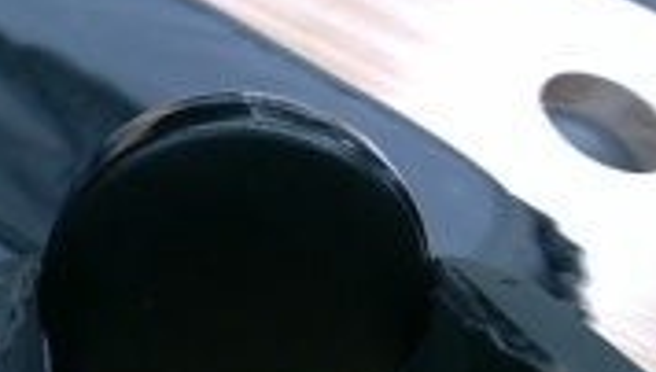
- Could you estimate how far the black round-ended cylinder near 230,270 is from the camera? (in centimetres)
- 9.3 centimetres
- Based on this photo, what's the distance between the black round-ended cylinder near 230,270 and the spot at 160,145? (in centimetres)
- 1.7 centimetres
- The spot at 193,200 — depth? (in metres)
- 0.090 metres
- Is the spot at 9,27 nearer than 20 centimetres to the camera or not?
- Yes
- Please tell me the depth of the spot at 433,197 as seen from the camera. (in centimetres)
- 19.8 centimetres
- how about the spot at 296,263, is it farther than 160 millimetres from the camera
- No
